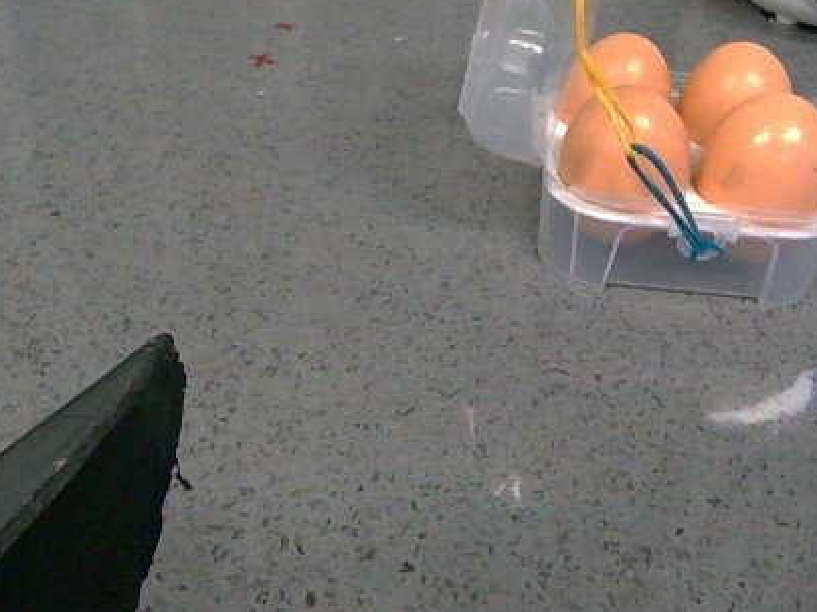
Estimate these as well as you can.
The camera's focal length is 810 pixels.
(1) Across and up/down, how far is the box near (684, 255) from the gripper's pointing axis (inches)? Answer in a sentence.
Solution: Go 2.7 inches right and 3.0 inches down.
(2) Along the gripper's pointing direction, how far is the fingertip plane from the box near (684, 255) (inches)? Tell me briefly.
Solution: 5.3 inches or so.
